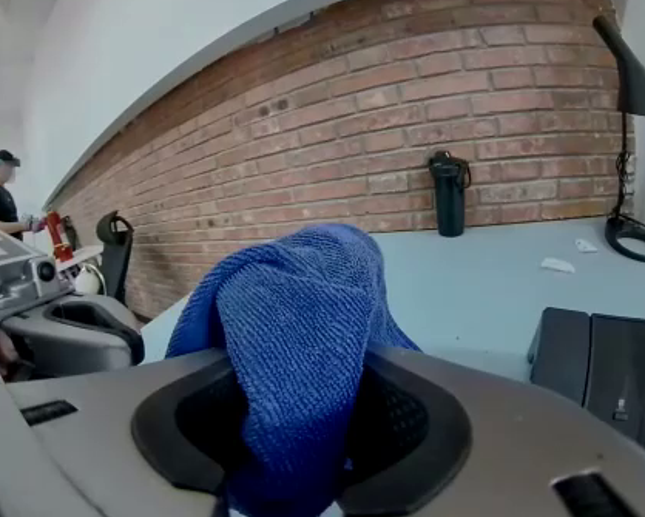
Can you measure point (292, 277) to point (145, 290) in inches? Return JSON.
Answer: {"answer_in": 74.3}
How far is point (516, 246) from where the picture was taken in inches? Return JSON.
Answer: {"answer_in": 17.6}
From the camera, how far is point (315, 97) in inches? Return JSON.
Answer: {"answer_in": 22.3}
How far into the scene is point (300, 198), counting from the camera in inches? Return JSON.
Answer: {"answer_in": 28.7}
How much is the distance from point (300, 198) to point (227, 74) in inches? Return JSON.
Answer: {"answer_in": 20.0}
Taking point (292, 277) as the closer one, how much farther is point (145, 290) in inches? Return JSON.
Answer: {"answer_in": 53.9}
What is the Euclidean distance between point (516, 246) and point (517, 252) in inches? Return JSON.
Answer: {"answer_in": 1.2}
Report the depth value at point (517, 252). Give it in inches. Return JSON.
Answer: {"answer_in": 16.8}
